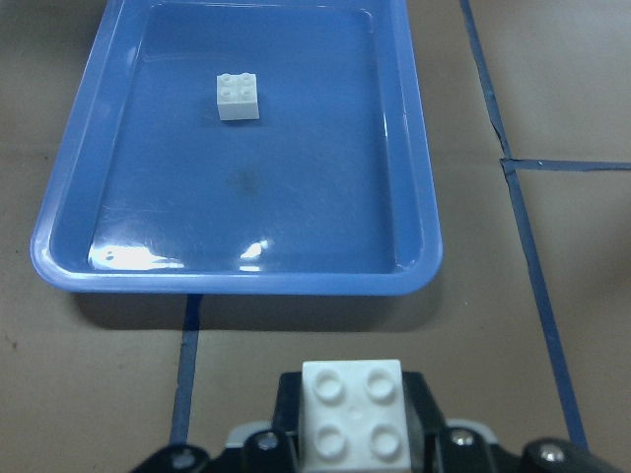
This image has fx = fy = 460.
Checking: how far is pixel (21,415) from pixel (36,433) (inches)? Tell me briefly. Roughly 0.6 inches.
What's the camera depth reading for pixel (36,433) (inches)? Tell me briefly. That's 10.4 inches.
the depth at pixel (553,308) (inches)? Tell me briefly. It's about 12.4 inches away.
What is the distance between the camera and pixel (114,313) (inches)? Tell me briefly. About 11.8 inches.
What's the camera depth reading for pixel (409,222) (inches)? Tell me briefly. I'd say 12.4 inches.
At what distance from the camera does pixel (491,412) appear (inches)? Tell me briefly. Maybe 11.0 inches.
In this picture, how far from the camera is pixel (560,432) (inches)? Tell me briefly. It's about 10.9 inches away.
